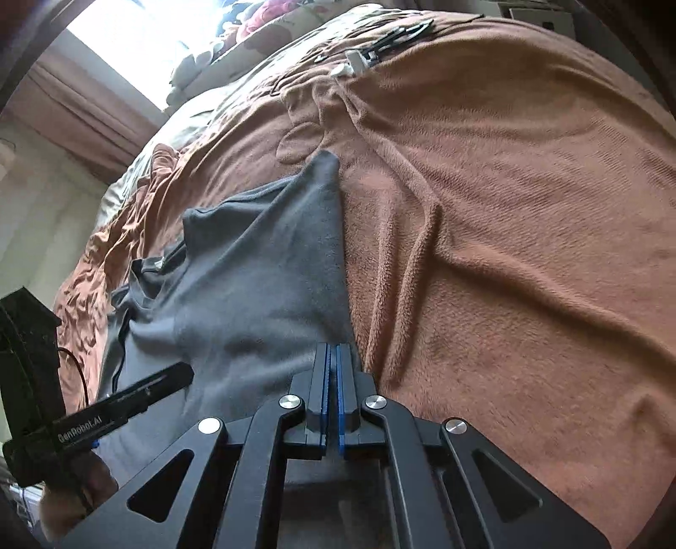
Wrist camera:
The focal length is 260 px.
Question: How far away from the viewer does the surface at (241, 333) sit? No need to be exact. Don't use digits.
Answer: Fifteen centimetres

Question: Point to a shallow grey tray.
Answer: Can't see any shallow grey tray

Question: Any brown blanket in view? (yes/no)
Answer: Yes

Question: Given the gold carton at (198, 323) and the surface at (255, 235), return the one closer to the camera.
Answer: Not in frame

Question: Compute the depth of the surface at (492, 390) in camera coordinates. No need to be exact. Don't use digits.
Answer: Eight centimetres

